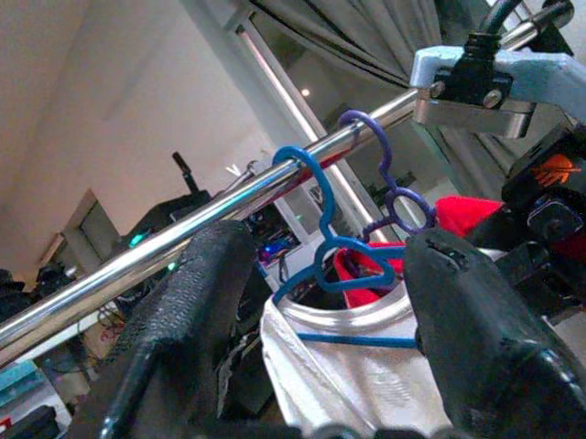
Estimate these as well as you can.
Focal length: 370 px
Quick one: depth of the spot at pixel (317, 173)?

Approx. 26.2 centimetres.

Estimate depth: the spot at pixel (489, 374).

Approx. 6.2 centimetres.

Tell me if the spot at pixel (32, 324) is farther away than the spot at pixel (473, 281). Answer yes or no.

Yes.

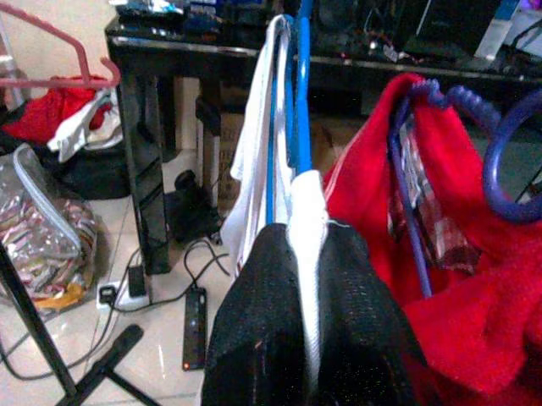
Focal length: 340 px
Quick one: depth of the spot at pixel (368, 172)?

Approx. 20.0 centimetres.

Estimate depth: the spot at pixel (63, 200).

Approx. 100.7 centimetres.

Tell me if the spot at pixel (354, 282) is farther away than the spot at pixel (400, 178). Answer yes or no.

No.

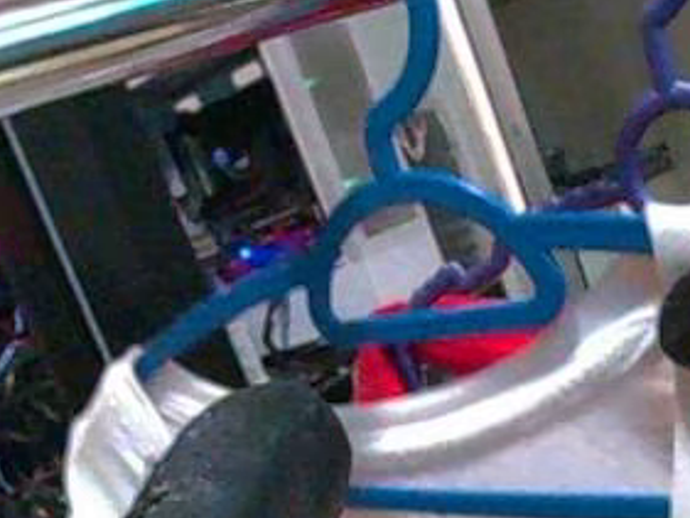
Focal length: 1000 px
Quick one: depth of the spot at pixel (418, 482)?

Approx. 26.4 centimetres.

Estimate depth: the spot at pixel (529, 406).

Approx. 24.4 centimetres.

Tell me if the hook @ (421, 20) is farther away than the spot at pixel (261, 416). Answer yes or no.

Yes.

